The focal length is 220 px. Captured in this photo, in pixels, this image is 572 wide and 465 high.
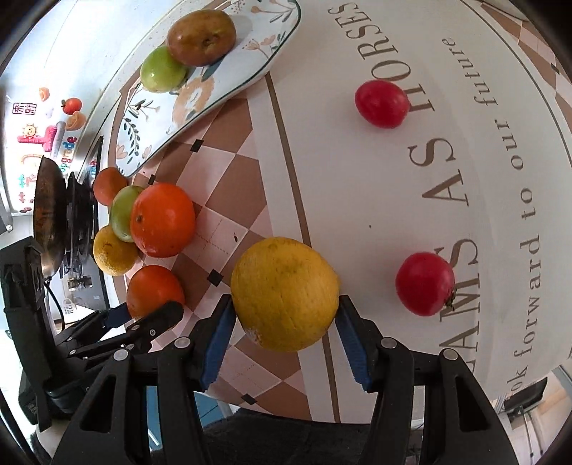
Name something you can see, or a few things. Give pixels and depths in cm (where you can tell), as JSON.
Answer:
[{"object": "stove", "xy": [80, 211]}, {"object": "yellow fruit", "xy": [284, 295], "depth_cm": 9.1}]

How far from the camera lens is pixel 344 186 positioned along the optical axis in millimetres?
123

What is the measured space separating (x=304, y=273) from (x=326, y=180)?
0.063 m

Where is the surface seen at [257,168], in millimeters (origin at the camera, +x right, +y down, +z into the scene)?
(-19, -52, 149)

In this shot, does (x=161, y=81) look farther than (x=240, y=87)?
Yes

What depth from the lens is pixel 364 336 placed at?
0.253ft

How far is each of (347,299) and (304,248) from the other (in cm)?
3.5

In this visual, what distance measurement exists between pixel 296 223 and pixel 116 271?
0.705 feet

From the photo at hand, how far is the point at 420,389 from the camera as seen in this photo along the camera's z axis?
4.05 inches

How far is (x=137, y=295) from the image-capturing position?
6.11 inches

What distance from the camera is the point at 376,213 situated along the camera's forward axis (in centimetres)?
11.6

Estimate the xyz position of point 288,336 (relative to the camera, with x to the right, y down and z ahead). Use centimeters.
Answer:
(0.2, 4.2, 9.4)

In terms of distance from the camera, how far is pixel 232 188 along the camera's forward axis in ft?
0.524

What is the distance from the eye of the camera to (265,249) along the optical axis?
104 millimetres

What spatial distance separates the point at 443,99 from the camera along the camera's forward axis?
0.088 metres

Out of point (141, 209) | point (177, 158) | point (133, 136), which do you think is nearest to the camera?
point (141, 209)

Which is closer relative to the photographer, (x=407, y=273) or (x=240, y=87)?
(x=407, y=273)

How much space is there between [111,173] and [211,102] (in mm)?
179
